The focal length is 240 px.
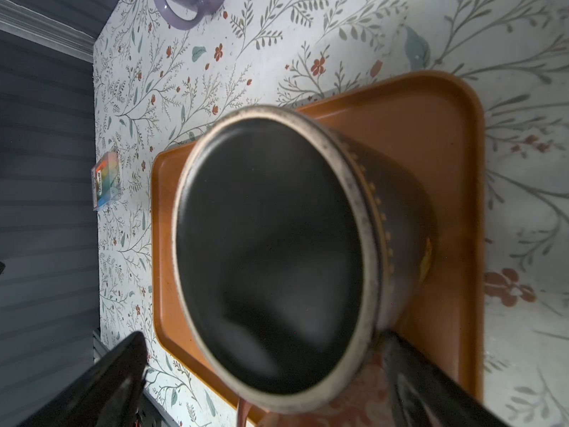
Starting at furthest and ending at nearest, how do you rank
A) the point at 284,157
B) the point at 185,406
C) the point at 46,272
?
the point at 46,272 → the point at 185,406 → the point at 284,157

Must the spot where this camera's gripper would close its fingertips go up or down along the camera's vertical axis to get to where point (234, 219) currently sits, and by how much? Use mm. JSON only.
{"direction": "up", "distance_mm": 46}

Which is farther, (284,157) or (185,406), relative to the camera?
(185,406)

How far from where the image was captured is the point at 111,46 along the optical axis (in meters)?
0.481

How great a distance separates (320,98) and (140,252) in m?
0.395

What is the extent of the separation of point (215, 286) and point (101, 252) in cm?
62.6

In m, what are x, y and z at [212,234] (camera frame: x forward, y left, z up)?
(0.099, 0.031, -0.008)

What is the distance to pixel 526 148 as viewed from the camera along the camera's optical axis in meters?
0.129

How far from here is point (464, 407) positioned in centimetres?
6.6

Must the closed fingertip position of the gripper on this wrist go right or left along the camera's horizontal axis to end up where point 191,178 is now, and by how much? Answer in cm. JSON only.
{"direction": "left", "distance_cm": 3.2}

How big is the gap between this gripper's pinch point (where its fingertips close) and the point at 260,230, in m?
0.044

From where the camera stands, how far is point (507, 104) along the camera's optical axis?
0.132 m

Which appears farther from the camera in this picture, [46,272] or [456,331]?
[46,272]

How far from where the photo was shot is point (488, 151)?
13.8cm

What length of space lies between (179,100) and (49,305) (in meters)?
0.620

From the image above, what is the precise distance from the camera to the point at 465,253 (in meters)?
0.142

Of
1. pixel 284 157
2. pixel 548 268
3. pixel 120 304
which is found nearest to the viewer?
pixel 284 157

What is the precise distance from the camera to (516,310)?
13.4 centimetres

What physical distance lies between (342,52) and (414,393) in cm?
19.6

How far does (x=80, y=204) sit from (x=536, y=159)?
0.829 meters

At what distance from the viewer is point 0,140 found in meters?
0.486

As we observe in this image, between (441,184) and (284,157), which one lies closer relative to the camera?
(284,157)

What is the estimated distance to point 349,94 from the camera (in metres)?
0.168

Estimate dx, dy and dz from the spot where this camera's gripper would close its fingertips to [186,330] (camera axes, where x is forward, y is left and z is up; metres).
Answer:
(0.227, 0.127, -0.102)

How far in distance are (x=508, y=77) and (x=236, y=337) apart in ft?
0.583

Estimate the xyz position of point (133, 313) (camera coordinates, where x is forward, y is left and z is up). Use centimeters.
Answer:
(44.0, 29.2, -17.9)

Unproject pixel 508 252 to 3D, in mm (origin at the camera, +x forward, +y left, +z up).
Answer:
(135, -115, -18)
